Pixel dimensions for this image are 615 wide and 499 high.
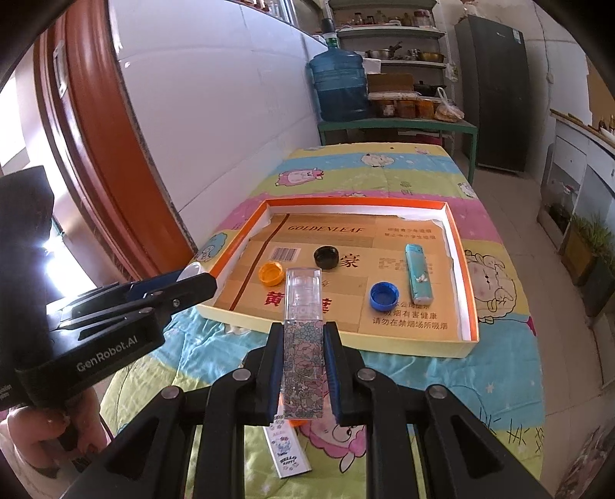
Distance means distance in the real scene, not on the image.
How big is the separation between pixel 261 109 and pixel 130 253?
515 mm

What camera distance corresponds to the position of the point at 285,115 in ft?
2.256

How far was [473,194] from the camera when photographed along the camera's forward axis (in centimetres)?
36.2

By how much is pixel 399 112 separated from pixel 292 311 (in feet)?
4.021

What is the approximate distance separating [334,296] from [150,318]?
0.658ft

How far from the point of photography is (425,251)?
27.6 centimetres

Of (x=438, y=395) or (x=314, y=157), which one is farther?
(x=314, y=157)

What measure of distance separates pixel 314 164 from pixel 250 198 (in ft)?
0.679

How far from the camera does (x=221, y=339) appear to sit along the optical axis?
0.245 m

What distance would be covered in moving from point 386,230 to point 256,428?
29.7 centimetres

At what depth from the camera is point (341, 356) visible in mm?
91

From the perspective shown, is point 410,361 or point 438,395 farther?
point 410,361

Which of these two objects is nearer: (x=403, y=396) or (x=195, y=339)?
(x=403, y=396)

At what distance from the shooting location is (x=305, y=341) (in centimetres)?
11.3

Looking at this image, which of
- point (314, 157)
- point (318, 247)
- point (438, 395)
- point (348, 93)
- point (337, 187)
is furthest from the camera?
point (348, 93)

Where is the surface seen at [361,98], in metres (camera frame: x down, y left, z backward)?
(-0.846, -0.281, -0.923)

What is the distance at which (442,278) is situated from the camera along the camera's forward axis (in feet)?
0.792

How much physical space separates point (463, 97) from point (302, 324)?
2464 mm

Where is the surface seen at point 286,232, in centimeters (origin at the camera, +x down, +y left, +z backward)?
(-5.5, 2.9, -36.1)

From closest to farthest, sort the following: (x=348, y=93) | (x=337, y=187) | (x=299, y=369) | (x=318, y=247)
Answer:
1. (x=299, y=369)
2. (x=318, y=247)
3. (x=337, y=187)
4. (x=348, y=93)

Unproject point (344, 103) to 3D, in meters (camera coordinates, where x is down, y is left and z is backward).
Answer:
(-0.826, -0.197, -0.962)

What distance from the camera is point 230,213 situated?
0.480m

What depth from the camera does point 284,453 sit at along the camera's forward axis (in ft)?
0.467
